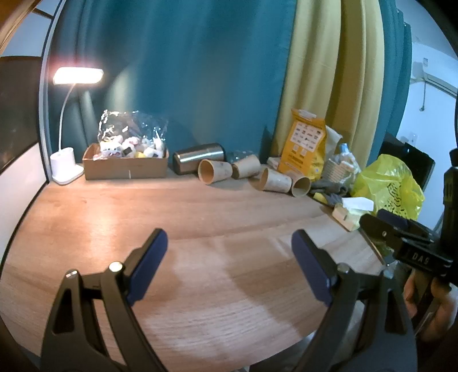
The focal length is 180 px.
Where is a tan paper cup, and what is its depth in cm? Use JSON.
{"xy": [210, 171], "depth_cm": 51.2}
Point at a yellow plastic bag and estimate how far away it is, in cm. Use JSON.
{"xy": [377, 186], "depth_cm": 41.5}
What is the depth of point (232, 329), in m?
0.177
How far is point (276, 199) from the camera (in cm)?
49.9
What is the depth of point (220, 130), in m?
0.603
